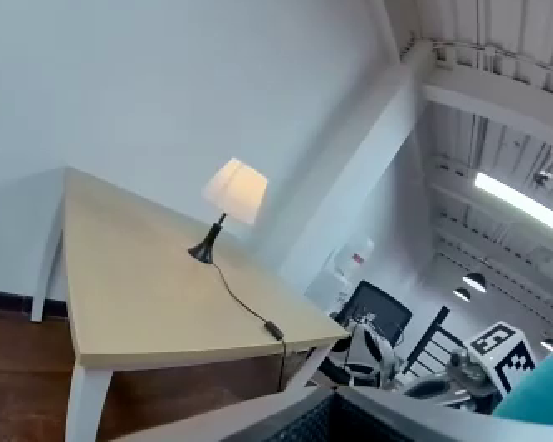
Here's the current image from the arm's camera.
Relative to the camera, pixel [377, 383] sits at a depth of 1.4 m.
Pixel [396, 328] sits 1.8 m from the camera.
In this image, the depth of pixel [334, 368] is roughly 1.4 m.
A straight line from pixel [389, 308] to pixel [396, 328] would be 0.2 m long.
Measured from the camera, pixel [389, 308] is 1.8 m away.
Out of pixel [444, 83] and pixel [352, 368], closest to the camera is pixel [352, 368].
